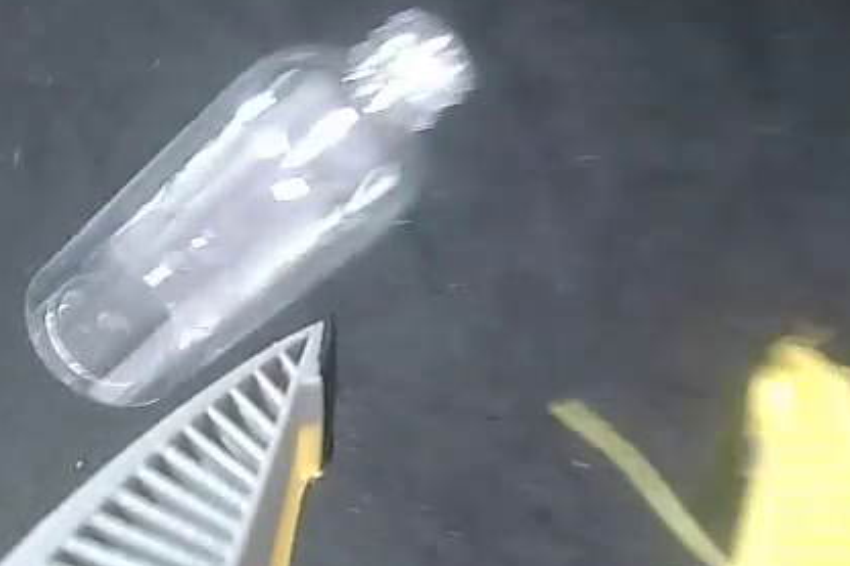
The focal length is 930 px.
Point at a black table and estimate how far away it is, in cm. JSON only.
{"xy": [783, 52], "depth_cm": 17.3}
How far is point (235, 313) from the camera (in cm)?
24.1
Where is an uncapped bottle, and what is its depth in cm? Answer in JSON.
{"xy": [240, 205], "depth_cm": 22.9}
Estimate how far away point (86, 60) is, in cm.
23.3
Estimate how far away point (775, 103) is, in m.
0.18
